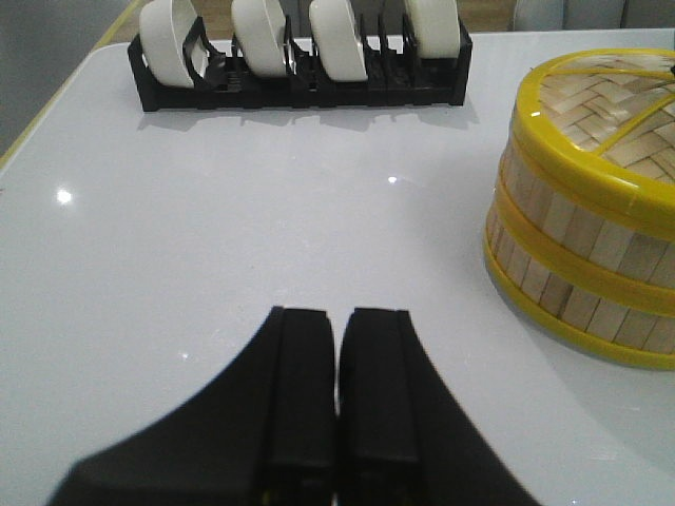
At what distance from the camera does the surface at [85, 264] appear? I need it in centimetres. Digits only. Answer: 45.5
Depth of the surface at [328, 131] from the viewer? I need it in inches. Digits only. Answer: 24.4
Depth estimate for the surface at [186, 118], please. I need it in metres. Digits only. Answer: 0.645
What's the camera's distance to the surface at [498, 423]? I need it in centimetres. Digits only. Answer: 33.9
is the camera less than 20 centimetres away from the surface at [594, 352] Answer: Nope.
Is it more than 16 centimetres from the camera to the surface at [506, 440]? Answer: Yep.
